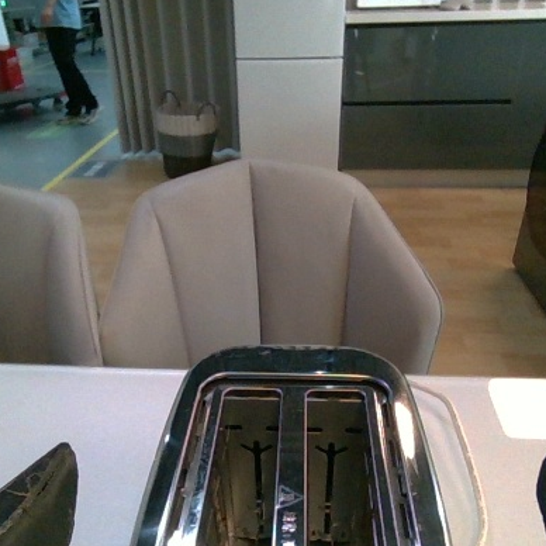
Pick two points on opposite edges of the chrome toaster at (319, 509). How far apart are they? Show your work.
Real span ≈ 15.2 cm
Edge pixels: (141, 509), (442, 509)
Span in pixels = 442 - 141 = 301 px
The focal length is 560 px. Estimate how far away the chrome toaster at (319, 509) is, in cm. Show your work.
Depth = focal length * real span / span in pixels = 560 * 15.2 / 301 = 28.3 cm
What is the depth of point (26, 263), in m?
0.809
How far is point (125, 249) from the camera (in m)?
0.811
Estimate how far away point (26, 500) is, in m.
0.082
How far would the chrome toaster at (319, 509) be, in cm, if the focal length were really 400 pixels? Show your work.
Depth = focal length * real span / span in pixels = 400 * 15.2 / 301 = 20.2 cm
